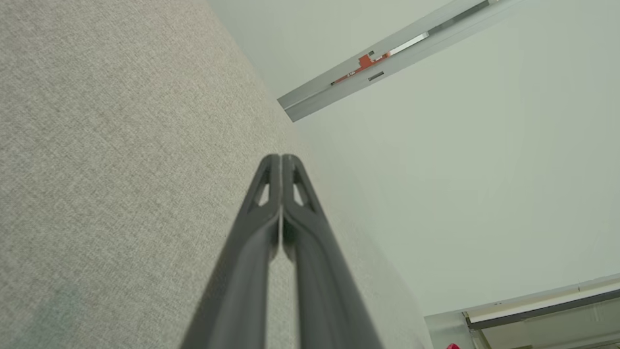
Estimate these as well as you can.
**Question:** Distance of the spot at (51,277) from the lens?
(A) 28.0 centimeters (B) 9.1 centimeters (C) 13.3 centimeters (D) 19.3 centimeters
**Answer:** (C)

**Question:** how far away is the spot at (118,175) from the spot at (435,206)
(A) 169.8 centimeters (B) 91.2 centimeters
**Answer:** (B)

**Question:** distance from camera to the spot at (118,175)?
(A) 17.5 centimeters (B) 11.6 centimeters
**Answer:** (A)

